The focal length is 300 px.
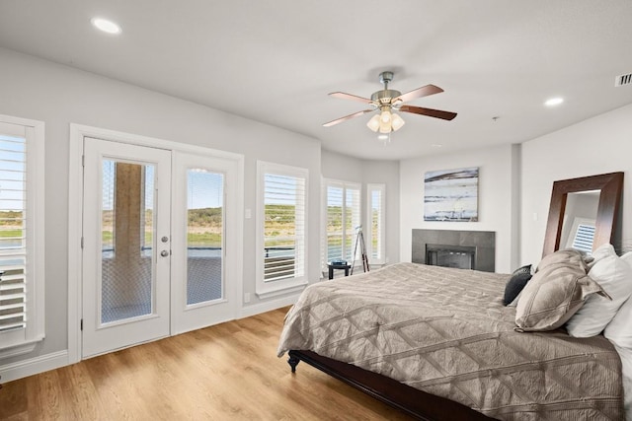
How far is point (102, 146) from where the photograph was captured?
111 inches

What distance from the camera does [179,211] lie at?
3.33m

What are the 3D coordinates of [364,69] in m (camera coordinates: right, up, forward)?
(0.42, 1.22, 2.59)

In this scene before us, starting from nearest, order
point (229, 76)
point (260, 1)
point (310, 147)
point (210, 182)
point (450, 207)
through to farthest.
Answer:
point (260, 1) < point (229, 76) < point (210, 182) < point (310, 147) < point (450, 207)

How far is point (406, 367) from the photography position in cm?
186

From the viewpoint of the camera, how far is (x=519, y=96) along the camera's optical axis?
3107 mm

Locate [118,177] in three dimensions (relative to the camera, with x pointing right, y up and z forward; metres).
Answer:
(-1.93, 0.32, 2.92)

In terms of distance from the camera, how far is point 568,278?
162 cm

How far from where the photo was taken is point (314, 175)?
486cm

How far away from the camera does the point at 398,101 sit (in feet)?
8.43

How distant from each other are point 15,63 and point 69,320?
217 centimetres

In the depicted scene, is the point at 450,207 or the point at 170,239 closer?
the point at 170,239

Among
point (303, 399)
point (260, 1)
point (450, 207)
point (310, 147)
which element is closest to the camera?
point (260, 1)

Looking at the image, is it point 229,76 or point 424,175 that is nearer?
point 229,76

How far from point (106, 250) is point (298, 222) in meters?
2.48

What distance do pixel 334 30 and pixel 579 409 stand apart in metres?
2.55

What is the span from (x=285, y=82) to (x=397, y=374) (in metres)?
2.60

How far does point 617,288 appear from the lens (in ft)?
5.18

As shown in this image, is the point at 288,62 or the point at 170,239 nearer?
the point at 288,62

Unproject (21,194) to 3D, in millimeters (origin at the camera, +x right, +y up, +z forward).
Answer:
(-2372, 127, 2410)

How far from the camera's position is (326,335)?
2.28 m

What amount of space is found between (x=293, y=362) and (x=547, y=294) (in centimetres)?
189

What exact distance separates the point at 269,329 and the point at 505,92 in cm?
360
